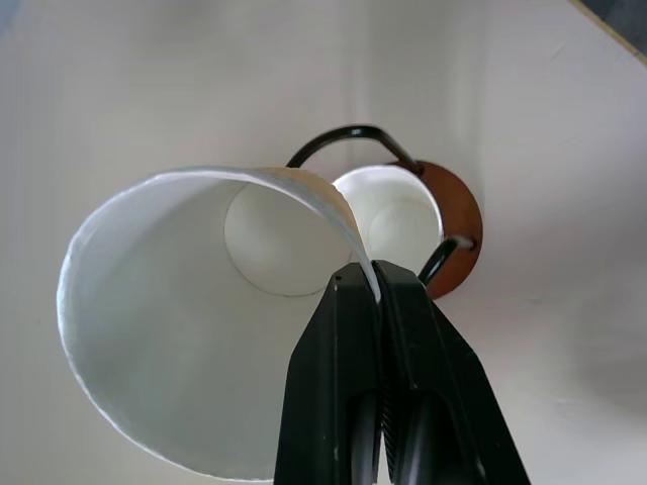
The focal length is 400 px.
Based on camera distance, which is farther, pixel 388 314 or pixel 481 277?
pixel 481 277

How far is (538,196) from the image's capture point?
263 mm

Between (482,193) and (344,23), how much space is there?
172 millimetres

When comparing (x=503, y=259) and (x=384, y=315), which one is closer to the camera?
(x=384, y=315)

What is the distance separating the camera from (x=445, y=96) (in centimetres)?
28.4

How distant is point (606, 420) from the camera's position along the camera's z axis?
251 millimetres

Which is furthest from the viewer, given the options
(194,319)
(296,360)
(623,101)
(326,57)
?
(326,57)

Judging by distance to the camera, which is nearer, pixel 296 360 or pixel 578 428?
pixel 296 360

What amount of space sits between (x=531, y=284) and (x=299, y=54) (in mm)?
252

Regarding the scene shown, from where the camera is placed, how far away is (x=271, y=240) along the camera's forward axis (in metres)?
0.158

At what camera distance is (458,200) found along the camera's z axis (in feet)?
0.905

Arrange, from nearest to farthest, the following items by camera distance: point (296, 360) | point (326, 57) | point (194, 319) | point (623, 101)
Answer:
point (296, 360) → point (194, 319) → point (623, 101) → point (326, 57)

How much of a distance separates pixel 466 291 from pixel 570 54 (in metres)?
0.169

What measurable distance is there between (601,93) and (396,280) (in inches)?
9.96

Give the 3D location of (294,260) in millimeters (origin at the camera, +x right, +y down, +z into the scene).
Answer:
(-12, 6, 159)

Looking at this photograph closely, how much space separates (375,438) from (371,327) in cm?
1.7

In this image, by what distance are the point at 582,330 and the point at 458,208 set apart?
0.112 metres

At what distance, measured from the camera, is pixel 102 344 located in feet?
0.290

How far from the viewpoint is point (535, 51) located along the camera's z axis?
26.0 centimetres

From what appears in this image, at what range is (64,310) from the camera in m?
0.080

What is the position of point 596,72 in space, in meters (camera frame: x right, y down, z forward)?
(0.172, -0.108, 0.247)

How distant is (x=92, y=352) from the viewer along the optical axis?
8.6 cm

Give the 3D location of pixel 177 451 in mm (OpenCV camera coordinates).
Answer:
(-32, 46, 87)
